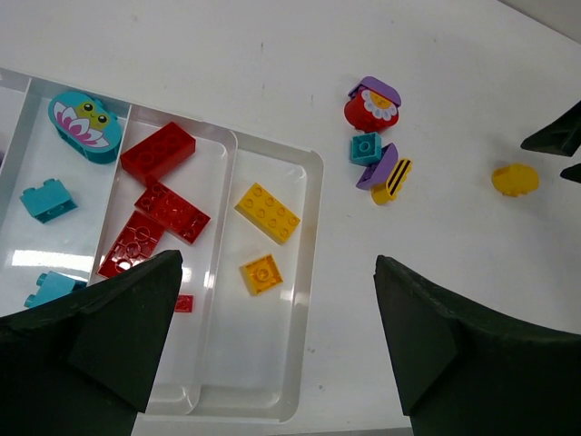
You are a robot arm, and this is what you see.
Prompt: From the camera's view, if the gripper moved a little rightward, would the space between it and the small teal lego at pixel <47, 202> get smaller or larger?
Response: larger

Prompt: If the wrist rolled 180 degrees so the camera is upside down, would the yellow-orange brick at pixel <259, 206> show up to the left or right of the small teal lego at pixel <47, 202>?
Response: left

